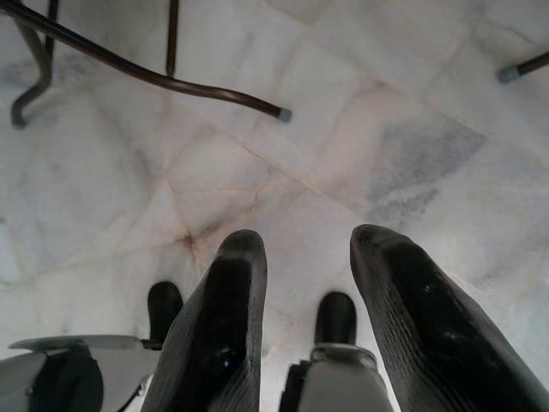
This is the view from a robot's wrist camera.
Query: depth of the spot at 143,159
No need to be exact.
Result: 75 cm
Query: Estimate the real-world distance between the marble floor near 386,112 and the black table leg near 155,76. No need to be exact.
Result: 44 cm
Query: What's the range from the camera to the spot at 328,175? No need to be exact.
Result: 68 cm
Query: Find which of the black table leg near 155,76 and the spot at 185,173 lies farther from the camera.
Result: the spot at 185,173
Query: camera to the marble floor near 386,112 distance pls
No need to be exact.
Result: 68 cm
Query: How far is the spot at 143,159 from the spot at 184,268? No need to be exact.
Result: 26 cm
Query: Which of these is closer to the viewer: the spot at 101,130 or the spot at 340,138?
Result: the spot at 340,138
